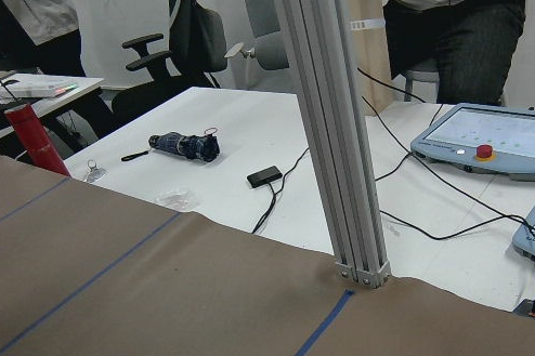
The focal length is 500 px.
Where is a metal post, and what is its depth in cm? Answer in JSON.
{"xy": [312, 9], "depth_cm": 44.1}
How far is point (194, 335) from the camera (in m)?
0.64
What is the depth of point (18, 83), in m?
2.33
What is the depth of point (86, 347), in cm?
67.1
